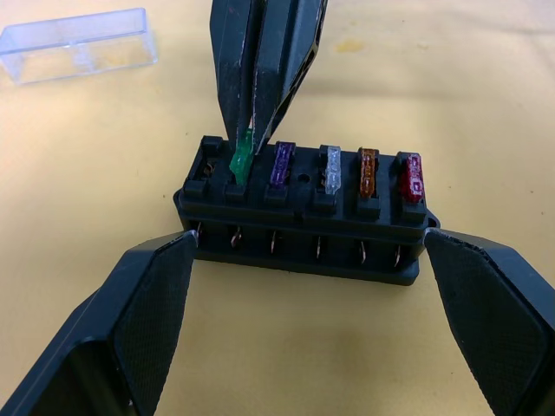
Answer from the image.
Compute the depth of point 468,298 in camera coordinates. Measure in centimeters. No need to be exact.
The camera is 8 cm from point 468,298.
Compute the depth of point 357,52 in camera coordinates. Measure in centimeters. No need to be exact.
The camera is 23 cm from point 357,52.
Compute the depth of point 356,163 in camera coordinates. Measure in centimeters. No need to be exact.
The camera is 14 cm from point 356,163.
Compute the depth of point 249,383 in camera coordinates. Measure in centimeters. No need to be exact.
The camera is 11 cm from point 249,383.
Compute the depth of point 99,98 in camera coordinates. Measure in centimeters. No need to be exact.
The camera is 21 cm from point 99,98.
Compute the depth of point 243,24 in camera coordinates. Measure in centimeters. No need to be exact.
The camera is 11 cm from point 243,24.
